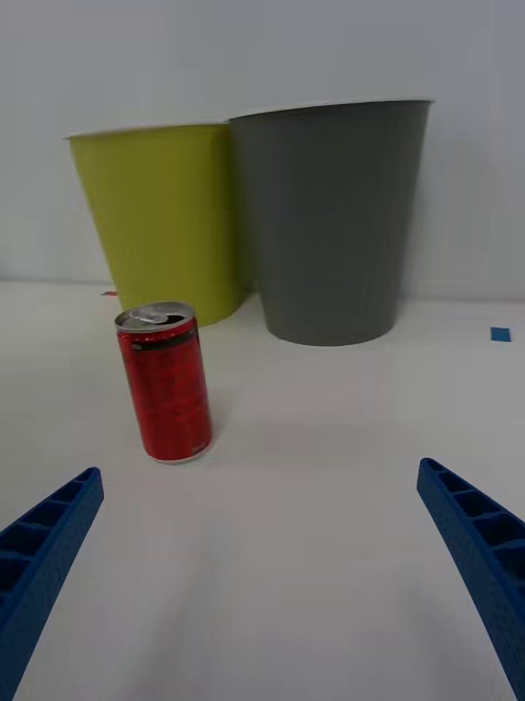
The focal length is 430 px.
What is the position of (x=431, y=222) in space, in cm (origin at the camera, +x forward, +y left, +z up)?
(53.8, -21.8, 16.5)

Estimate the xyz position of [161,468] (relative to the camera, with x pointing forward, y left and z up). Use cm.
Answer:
(30.4, 6.8, -8.1)

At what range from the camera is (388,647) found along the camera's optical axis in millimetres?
183

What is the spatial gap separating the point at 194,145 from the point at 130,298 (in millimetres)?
197

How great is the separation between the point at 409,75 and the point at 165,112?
323 millimetres

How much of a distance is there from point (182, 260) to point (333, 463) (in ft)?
1.014

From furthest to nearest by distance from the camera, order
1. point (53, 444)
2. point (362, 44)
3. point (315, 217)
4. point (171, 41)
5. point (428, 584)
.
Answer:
point (171, 41) → point (362, 44) → point (315, 217) → point (53, 444) → point (428, 584)

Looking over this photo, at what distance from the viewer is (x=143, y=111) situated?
1.990 feet

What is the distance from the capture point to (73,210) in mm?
728

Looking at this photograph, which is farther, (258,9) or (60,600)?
(258,9)

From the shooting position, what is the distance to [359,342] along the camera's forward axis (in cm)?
46.8

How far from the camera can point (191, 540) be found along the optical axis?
244mm

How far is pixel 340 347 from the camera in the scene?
461mm

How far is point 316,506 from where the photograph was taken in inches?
10.23

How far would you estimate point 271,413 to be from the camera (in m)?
0.357

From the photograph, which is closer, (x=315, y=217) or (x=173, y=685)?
(x=173, y=685)

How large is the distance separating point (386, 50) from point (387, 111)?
0.189 metres

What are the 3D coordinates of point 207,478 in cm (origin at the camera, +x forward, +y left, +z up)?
(29.0, 3.4, -8.4)

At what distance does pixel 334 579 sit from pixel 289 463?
93 mm

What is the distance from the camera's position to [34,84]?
642 millimetres

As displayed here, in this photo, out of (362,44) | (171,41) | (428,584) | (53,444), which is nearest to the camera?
(428,584)
